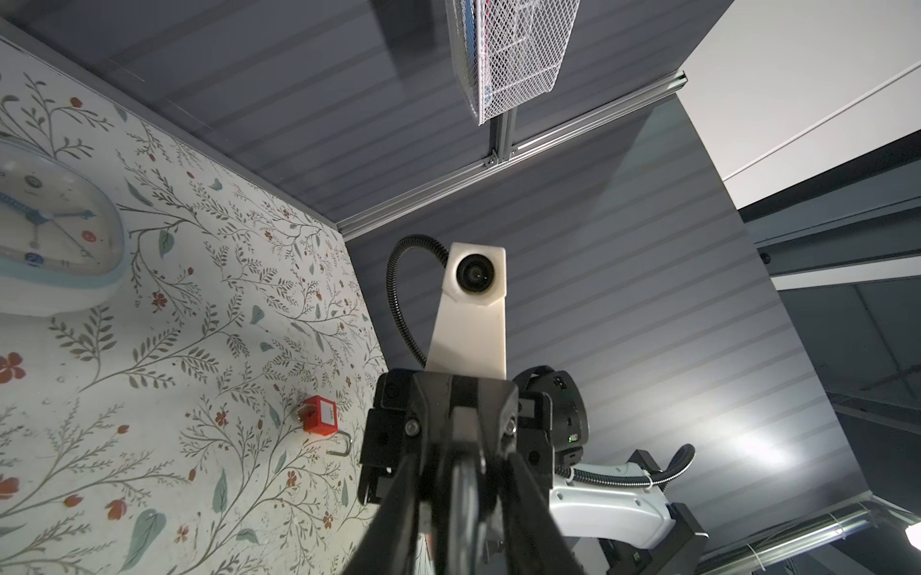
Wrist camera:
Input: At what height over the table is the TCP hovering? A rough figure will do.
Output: The drop is 24 centimetres.
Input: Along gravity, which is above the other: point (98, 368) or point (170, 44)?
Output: It's point (170, 44).
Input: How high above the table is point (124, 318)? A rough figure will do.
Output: It's 0 centimetres up.
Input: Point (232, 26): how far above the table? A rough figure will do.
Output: Its height is 12 centimetres.
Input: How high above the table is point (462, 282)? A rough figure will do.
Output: It's 26 centimetres up.
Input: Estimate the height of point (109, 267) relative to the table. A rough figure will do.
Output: It's 4 centimetres up.
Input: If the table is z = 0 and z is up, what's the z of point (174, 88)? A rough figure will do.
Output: It's 2 centimetres up.
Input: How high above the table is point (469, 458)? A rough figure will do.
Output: It's 25 centimetres up.
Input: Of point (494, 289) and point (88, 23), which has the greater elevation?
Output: It's point (494, 289).
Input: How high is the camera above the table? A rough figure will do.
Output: It's 26 centimetres up.
